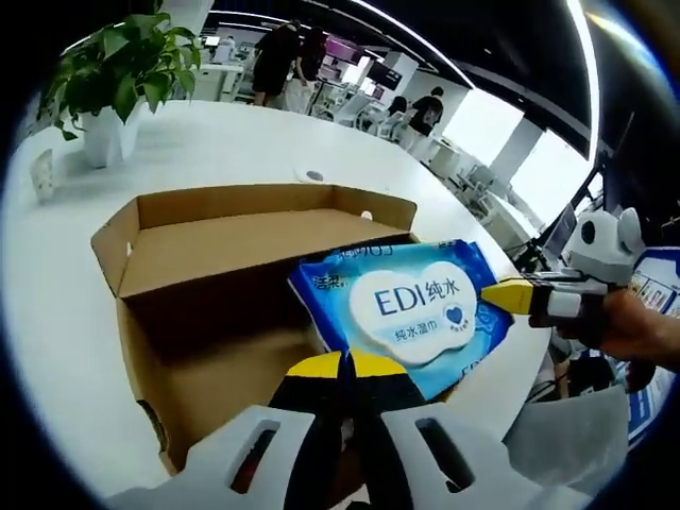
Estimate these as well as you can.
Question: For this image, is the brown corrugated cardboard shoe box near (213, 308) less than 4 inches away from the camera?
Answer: no

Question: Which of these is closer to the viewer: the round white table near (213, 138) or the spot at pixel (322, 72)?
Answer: the round white table near (213, 138)

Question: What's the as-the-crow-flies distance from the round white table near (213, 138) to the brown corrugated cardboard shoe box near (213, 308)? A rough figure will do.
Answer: around 19 inches

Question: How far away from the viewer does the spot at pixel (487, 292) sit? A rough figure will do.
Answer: around 7 inches

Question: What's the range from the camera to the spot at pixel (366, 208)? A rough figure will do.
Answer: around 13 inches

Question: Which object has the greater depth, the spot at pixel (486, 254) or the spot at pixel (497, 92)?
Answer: the spot at pixel (497, 92)

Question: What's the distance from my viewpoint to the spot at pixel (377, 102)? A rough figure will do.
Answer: around 128 inches

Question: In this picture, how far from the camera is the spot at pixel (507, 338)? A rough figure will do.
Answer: around 14 inches

